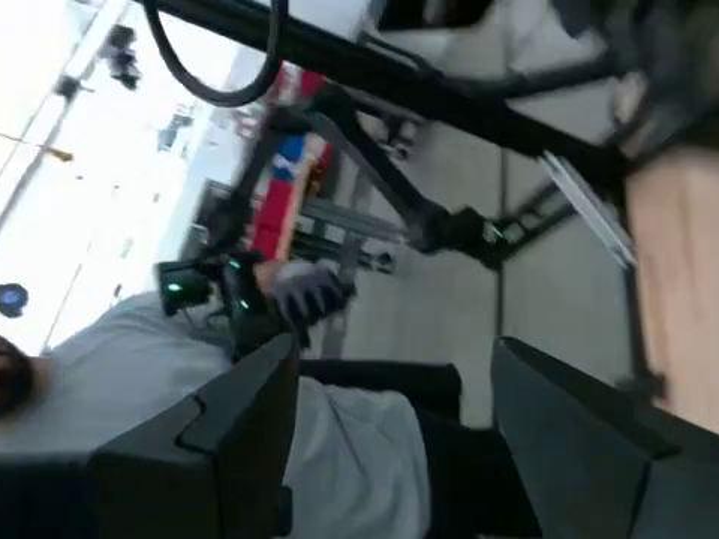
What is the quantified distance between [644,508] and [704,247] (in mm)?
495

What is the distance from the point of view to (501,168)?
8.967 ft

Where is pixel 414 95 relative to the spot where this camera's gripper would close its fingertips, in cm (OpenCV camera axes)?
(4.9, -20.5, 41.0)

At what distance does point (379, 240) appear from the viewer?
3.910 m

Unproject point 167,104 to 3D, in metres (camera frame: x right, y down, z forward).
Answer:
(-1.458, -1.252, 3.645)

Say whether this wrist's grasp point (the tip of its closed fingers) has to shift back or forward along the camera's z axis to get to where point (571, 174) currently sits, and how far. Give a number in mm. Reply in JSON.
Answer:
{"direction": "forward", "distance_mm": 452}

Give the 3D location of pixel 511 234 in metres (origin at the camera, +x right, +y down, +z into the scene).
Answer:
(0.238, -0.055, 0.767)

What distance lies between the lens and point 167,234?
3.513 m

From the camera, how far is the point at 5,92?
306.9 centimetres

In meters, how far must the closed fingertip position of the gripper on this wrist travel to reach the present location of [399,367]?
1.430

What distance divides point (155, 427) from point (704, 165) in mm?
574

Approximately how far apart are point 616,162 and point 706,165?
0.336 ft

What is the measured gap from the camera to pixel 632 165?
0.569m

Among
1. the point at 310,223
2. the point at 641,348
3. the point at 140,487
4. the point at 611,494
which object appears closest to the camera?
the point at 140,487

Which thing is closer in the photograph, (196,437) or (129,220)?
(196,437)

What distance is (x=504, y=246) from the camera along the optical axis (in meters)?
0.770

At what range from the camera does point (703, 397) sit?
0.420 meters

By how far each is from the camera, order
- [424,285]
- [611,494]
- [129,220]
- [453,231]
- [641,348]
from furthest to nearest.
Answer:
[129,220] > [424,285] > [453,231] > [641,348] > [611,494]

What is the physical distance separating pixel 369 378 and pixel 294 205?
2.257 metres

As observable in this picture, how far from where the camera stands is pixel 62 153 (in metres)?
3.301

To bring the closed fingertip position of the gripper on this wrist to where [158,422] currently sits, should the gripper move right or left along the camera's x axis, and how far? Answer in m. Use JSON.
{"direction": "left", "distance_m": 0.036}

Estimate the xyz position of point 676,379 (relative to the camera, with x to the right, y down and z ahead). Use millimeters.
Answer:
(291, 101, 449)

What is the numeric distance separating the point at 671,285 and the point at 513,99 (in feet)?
0.804

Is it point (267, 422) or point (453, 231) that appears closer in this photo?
point (267, 422)

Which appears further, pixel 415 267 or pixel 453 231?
pixel 415 267

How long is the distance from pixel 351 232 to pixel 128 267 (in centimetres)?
166.5

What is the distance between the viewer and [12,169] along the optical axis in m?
3.154
